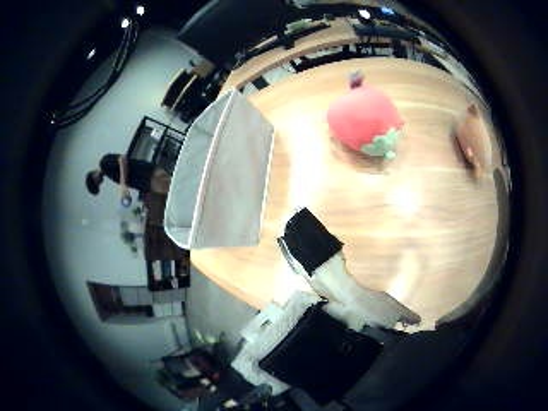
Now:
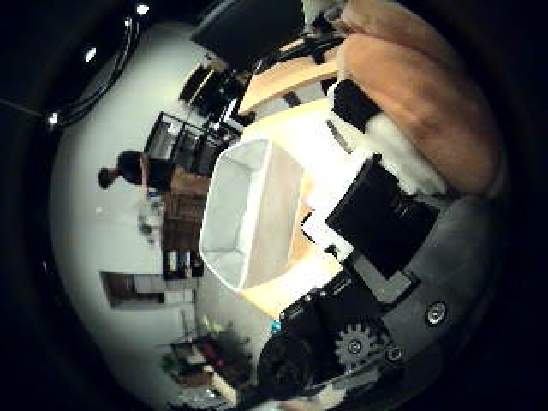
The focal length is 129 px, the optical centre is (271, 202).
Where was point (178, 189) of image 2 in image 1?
[159, 192]
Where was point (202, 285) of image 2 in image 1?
[190, 295]
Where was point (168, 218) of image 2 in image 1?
[150, 224]
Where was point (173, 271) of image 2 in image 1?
[159, 281]
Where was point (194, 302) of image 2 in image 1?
[184, 315]
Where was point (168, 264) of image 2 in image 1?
[153, 274]
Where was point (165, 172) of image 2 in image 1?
[144, 172]
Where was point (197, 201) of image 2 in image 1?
hidden
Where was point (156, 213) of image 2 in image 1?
[139, 219]
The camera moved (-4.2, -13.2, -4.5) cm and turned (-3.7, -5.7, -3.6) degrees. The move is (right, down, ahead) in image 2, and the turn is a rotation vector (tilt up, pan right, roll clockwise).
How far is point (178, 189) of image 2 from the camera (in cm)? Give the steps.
Match in image 1: (159, 192)
Lens distortion: too large to triangulate
Depth ≈ 125.4 cm
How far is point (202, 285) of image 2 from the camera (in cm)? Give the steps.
Match in image 1: (190, 295)
Lens distortion: too large to triangulate
Depth ≈ 218.5 cm
